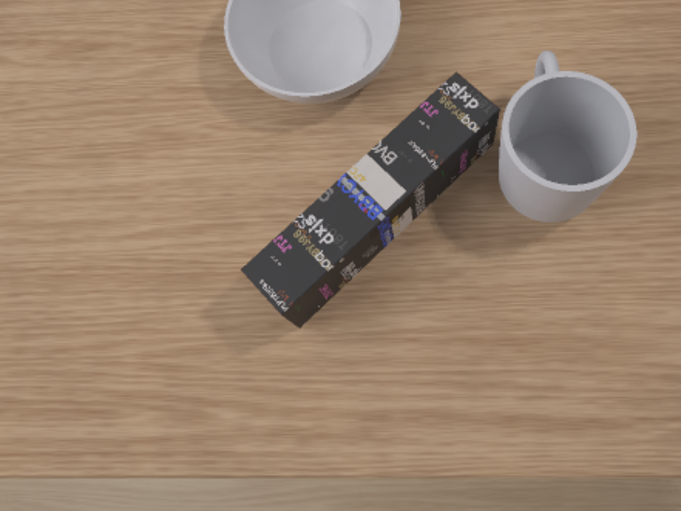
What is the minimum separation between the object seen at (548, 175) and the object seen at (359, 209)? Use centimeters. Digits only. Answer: 0.7
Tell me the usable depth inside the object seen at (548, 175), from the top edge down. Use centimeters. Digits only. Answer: 8.5
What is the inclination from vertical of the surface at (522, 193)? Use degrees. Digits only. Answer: 3
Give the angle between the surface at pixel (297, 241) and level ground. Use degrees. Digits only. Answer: 0
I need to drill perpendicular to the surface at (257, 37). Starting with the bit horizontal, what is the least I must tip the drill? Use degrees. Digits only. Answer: 43
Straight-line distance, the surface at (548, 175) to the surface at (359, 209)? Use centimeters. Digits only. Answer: 16.2
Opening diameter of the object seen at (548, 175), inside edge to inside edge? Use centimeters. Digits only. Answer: 7.9
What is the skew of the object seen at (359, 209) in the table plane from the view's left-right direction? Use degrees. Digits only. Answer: 43
